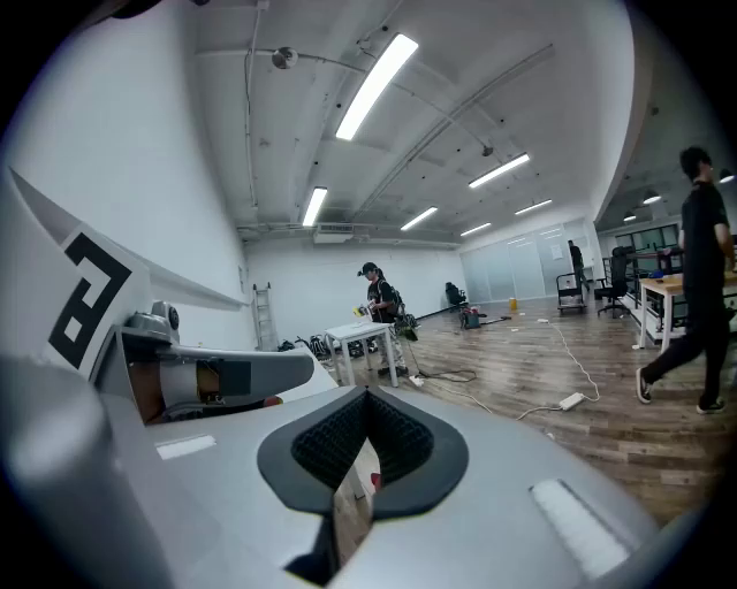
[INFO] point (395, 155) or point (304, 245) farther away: Point (304, 245)
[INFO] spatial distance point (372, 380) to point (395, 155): 3.54 metres
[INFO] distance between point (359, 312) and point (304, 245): 2.96 metres
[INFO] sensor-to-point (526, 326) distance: 2.52 metres
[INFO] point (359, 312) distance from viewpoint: 2.22 metres
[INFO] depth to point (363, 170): 2.74 metres
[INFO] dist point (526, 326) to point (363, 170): 4.08 metres
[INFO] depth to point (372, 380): 2.15 metres
